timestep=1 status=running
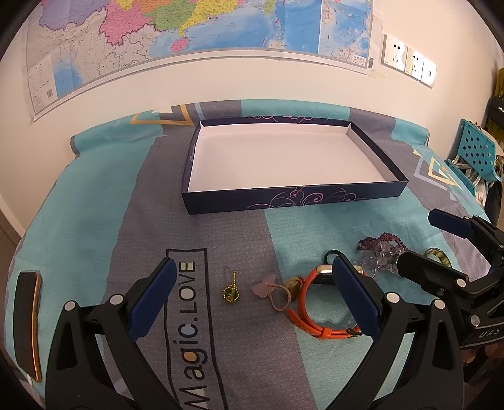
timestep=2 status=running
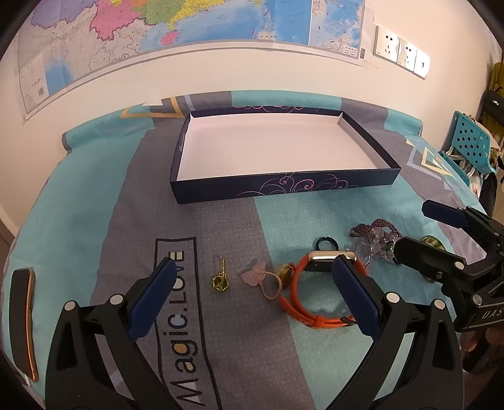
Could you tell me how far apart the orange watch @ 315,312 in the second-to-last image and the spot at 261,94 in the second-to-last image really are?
38.7 cm
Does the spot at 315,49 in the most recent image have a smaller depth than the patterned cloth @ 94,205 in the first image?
no
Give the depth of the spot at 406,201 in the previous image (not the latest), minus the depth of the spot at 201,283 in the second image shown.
8.4 cm
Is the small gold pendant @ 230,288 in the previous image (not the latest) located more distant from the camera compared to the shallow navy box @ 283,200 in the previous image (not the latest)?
no
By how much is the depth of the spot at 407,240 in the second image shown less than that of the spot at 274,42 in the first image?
18.8 cm
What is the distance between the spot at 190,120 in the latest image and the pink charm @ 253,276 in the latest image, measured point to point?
26.8 cm
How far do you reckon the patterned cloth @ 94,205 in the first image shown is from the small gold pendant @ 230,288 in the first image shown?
22.2 cm
